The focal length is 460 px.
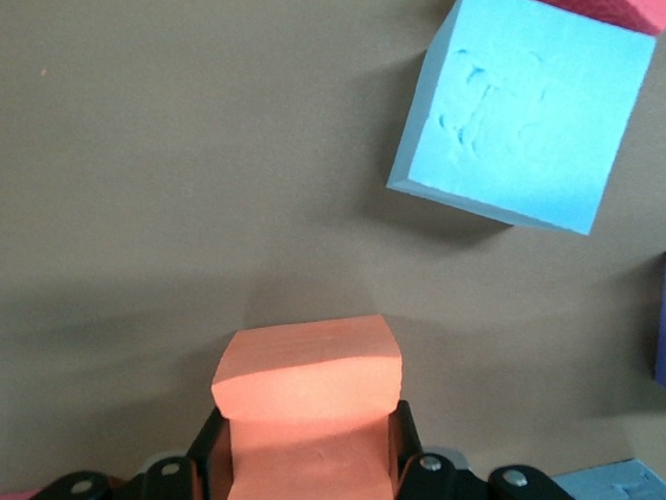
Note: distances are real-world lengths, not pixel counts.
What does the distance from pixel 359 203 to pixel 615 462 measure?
16.7 cm

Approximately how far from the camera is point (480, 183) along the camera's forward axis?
5.45 inches

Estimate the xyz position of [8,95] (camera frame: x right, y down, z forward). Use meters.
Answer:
(-0.136, -0.065, 0.195)

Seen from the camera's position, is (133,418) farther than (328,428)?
Yes

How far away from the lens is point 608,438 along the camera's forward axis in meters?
0.204

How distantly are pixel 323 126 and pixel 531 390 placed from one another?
148mm

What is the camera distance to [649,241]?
0.646 ft

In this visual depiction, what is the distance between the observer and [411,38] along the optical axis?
0.191 m

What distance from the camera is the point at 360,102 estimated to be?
0.634 feet

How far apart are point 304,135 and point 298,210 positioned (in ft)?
0.104

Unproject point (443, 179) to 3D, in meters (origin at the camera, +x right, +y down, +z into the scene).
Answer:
(0.033, -0.021, 0.139)

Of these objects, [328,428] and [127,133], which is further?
[127,133]

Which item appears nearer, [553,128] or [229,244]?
[553,128]

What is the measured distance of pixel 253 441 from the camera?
0.463 feet

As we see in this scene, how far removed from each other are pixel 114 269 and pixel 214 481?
0.371 ft

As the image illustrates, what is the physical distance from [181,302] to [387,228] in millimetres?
96

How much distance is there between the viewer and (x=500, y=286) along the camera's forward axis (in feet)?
0.654

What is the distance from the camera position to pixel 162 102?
194 mm

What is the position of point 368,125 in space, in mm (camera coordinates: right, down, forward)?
(15, -53, 194)

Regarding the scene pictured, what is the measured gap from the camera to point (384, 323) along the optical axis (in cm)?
18.4

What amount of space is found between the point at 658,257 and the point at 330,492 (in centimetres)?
17.0
